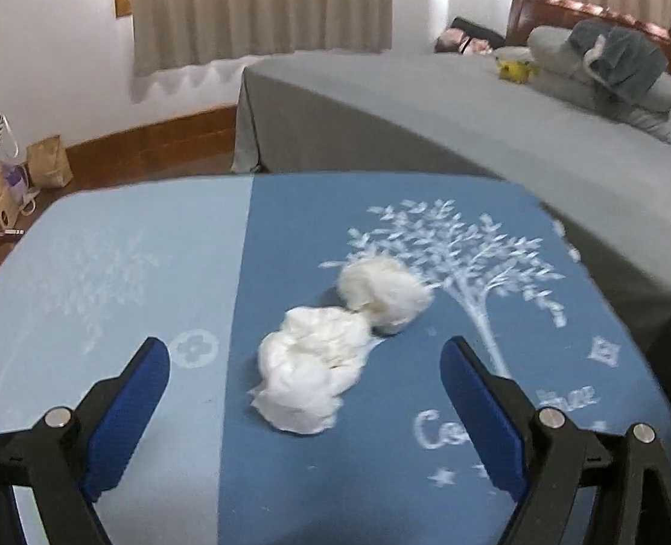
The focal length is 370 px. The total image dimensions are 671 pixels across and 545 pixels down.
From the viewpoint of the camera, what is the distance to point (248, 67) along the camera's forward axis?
142.6 centimetres

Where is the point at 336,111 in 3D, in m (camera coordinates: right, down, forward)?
(0.008, -0.458, 0.995)

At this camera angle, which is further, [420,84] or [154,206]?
[420,84]

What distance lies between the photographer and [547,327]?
0.24m

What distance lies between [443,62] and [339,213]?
5.466 feet

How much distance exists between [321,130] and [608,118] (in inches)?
45.80

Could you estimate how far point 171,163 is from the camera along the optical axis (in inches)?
68.82

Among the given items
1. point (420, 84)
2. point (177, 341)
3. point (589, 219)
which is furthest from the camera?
point (420, 84)

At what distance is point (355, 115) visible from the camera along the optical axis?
0.93 m

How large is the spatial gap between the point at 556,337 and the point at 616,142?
99.9 cm

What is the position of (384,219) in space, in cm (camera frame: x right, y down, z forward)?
(4.6, -5.0, 34.6)

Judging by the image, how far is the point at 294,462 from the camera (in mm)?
173

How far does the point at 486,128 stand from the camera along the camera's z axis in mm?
754

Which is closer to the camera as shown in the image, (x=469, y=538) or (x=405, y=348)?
(x=469, y=538)

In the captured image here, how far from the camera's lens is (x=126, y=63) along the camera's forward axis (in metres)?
1.48

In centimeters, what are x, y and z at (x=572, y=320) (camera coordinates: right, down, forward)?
(18.9, 4.1, 24.9)

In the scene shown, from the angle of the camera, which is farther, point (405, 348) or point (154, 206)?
point (154, 206)

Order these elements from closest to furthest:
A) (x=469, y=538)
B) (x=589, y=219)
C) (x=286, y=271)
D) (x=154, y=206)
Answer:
(x=469, y=538)
(x=286, y=271)
(x=154, y=206)
(x=589, y=219)

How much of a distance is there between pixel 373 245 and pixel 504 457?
10.03 inches

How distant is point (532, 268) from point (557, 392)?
13.0 cm

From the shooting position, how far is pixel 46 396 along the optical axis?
17.9cm

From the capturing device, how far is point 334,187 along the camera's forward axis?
1.280 feet

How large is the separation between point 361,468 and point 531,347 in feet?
0.47
